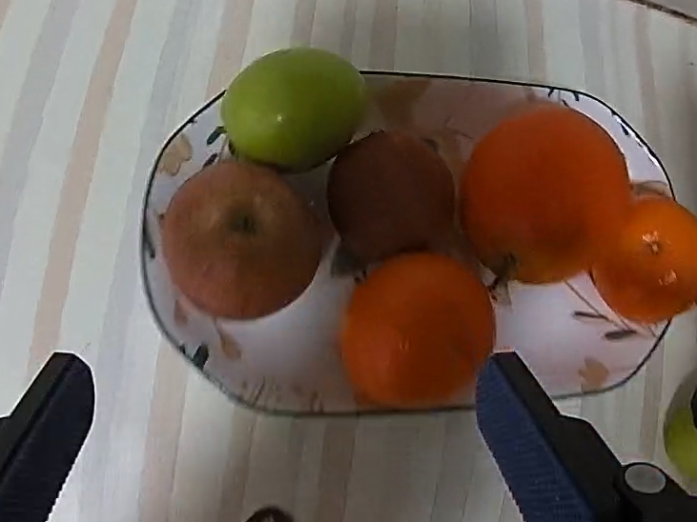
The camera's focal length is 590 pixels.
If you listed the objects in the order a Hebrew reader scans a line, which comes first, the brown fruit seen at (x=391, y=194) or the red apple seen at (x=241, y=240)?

the brown fruit

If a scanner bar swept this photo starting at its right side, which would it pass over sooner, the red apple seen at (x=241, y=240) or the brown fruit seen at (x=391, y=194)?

the brown fruit

